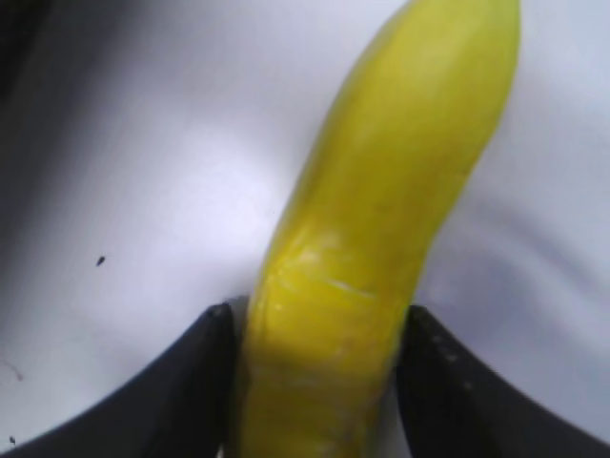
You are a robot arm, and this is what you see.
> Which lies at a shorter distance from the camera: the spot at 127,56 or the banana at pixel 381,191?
the banana at pixel 381,191
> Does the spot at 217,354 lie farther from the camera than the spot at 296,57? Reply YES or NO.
NO
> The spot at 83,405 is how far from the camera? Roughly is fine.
133 millimeters
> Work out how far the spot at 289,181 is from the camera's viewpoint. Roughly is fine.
124 millimeters
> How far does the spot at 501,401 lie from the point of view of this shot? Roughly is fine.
76 millimeters
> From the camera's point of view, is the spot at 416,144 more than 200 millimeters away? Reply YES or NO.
NO
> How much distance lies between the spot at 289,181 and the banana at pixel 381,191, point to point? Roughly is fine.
31 millimeters
